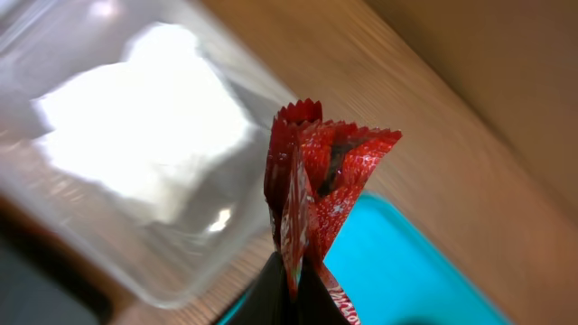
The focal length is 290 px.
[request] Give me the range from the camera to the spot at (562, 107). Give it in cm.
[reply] 26.5 cm
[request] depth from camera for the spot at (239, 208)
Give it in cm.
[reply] 31.8 cm
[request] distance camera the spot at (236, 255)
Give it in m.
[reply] 0.320 m
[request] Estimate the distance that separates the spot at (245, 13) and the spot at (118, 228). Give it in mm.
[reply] 271 mm
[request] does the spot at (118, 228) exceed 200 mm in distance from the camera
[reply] Yep
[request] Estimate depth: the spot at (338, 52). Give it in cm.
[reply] 34.2 cm
